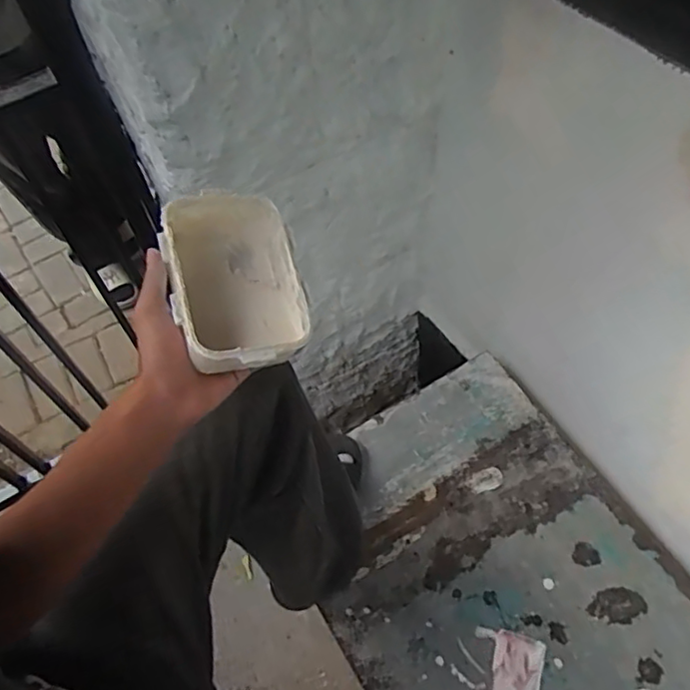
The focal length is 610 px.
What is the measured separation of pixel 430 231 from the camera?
46.60 inches

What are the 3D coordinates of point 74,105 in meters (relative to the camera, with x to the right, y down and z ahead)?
(-0.655, -0.580, 1.470)

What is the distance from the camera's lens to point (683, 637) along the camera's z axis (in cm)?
88.5

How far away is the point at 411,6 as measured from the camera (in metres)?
0.804

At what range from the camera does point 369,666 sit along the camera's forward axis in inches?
34.76

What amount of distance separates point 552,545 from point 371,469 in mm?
310

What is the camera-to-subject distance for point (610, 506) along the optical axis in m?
0.993

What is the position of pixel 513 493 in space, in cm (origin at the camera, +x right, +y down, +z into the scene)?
(28.1, 24.7, 100.9)

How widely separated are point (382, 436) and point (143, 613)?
1.904 feet

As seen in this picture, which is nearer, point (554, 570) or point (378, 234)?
point (554, 570)

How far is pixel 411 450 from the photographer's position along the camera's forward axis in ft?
3.445

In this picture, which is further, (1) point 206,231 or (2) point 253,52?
(2) point 253,52

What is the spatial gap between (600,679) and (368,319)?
764mm

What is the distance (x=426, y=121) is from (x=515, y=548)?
0.694 metres

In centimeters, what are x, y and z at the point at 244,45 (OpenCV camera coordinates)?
(-11.9, -35.3, 71.5)

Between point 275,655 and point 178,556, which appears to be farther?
point 275,655

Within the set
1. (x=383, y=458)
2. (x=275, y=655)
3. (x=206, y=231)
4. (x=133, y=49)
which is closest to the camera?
(x=206, y=231)

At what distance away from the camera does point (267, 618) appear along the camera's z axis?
1413mm

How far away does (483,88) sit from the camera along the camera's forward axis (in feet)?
2.976

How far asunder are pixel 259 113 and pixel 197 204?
13.90 inches

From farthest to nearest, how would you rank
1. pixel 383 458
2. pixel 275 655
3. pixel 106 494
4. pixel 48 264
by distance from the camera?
pixel 48 264 > pixel 275 655 > pixel 383 458 > pixel 106 494

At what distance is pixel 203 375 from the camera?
47.0 centimetres

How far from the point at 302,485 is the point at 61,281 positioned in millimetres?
1665
